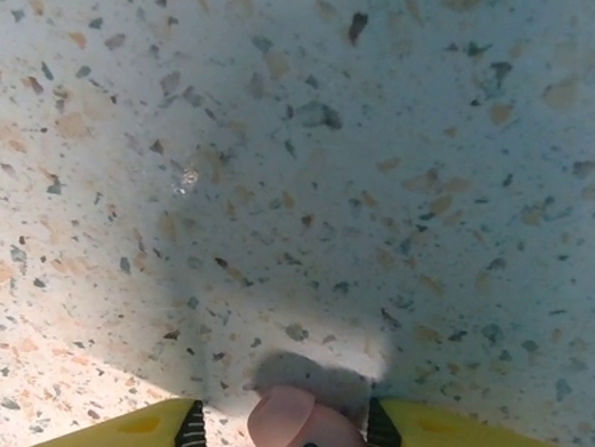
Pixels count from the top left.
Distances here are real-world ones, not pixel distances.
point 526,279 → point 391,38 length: 0.04 m.
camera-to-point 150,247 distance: 0.08 m.
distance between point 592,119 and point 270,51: 0.04 m.
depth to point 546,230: 0.07 m.
